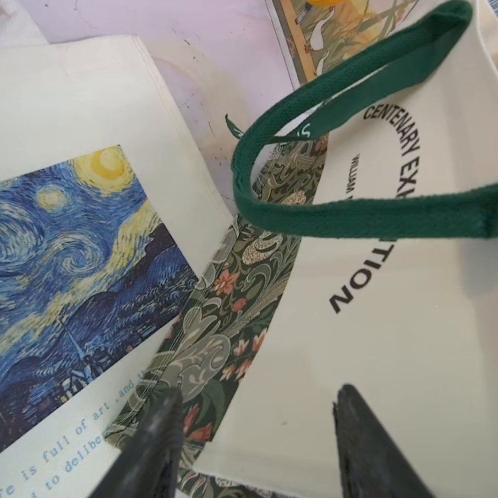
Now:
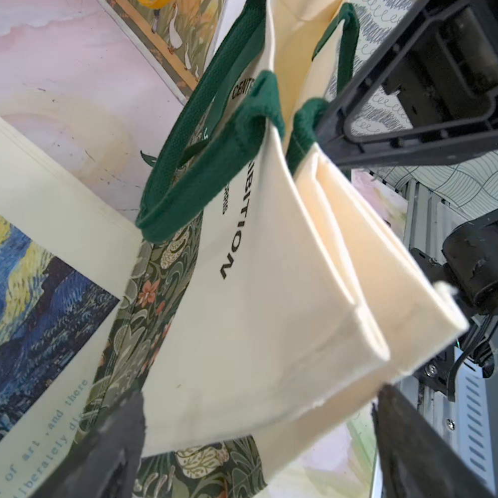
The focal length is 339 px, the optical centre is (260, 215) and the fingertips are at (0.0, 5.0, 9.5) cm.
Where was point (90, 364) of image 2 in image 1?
[161, 337]
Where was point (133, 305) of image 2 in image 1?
[208, 289]
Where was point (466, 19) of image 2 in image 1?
out of view
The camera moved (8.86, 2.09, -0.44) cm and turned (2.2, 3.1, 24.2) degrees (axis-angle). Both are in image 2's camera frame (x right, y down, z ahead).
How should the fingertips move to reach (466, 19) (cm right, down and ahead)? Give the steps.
In image 1: out of view, so can't triangulate
Estimated depth ≈ 12.5 cm
Right of the camera ≈ 7.6 cm
Down from the camera ≈ -6.8 cm
Offset = (right, down, depth) − fingertips = (7.6, -6.8, 12.5) − (0.0, 5.0, 9.5) = (7.6, -11.8, 3.0) cm
Between the fingers? no
